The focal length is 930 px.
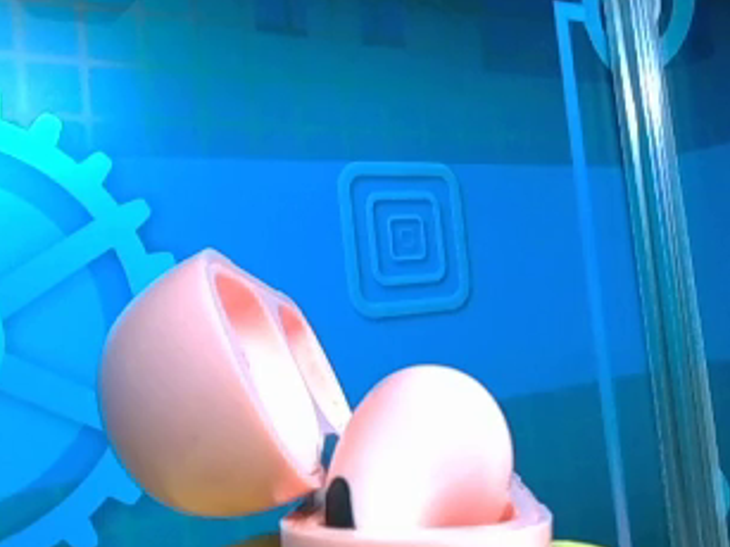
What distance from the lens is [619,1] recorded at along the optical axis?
845 millimetres

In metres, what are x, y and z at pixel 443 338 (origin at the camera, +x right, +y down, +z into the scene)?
(0.061, 0.050, 0.708)

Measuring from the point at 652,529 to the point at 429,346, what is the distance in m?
0.296

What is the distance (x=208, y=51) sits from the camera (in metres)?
0.619

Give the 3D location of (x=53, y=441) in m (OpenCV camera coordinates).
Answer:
(-0.177, 0.095, 0.536)

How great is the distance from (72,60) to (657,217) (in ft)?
1.710

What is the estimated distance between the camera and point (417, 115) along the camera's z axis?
2.356 feet

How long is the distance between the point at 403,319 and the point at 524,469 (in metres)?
0.166

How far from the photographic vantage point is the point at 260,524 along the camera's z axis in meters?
0.603

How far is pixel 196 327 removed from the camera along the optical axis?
0.070 meters

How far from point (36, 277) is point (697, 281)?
56.7 centimetres

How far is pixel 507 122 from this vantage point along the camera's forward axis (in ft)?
2.539

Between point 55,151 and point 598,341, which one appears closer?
point 55,151

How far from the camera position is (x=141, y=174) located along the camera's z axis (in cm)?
58.4

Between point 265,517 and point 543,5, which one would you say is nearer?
point 265,517

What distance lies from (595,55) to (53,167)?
1.688ft

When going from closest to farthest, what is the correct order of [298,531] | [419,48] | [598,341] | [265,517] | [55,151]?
[298,531]
[55,151]
[265,517]
[419,48]
[598,341]

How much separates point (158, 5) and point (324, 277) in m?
0.211

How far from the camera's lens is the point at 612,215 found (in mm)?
836

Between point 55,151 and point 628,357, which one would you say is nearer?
point 55,151

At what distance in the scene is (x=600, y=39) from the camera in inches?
33.58

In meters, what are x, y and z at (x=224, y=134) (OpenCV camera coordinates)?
(-0.093, -0.093, 0.621)

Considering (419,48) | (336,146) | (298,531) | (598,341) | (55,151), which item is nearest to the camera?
(298,531)
